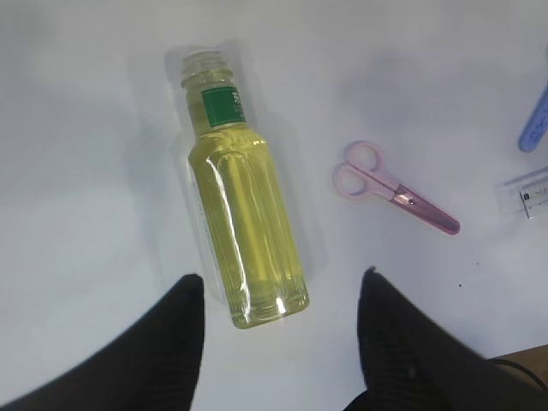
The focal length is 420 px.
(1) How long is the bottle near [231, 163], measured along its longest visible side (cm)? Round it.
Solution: 20
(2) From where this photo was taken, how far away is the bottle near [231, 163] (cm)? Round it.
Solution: 30
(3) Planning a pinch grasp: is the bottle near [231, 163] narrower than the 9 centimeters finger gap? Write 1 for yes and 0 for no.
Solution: 1
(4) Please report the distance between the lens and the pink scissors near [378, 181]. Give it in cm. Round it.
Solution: 37
